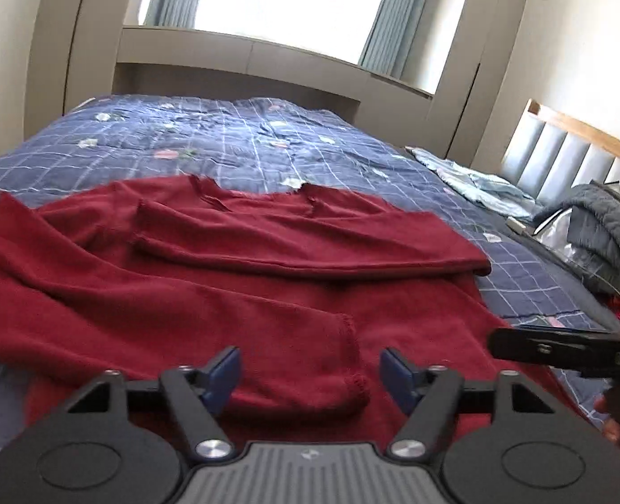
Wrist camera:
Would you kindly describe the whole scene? A red garment with its sleeves folded inward rests on a bed with a blue, line-patterned cover. Behind the bed are beige panels and a bright window with grey-blue curtains, while a padded backrest with a wooden top rail and some dark padded fabric are on the right. Black gripper parts fill the bottom edge, and another black device reaches in from the right.
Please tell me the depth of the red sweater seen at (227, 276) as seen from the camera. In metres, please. 0.25 m.
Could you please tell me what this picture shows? A dark red long-sleeved garment is lying on a patterned bed with its sleeves folded over the front, with black gripper parts visible at the bottom of the view.
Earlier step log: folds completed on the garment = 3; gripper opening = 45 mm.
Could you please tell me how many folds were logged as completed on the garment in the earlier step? The log recorded 3 completed folds.
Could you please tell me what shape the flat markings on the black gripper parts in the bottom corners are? They are oval.
